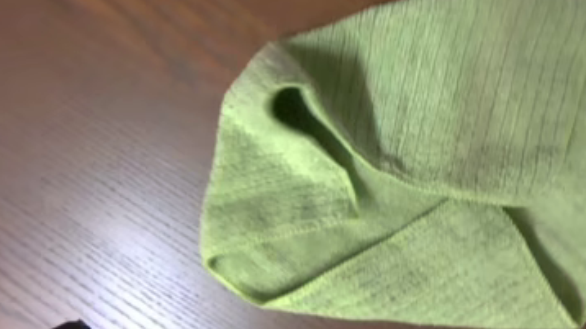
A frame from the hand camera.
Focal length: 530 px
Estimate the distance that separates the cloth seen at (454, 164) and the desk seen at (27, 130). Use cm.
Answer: 25.6 cm.
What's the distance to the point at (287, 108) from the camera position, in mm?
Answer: 309 mm.
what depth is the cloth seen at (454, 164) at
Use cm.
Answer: 30.1 cm.
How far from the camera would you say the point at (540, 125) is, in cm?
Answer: 29.4 cm.
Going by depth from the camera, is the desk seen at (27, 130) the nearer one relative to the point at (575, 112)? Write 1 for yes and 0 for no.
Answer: 0
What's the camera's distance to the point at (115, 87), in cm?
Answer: 32.8 cm.
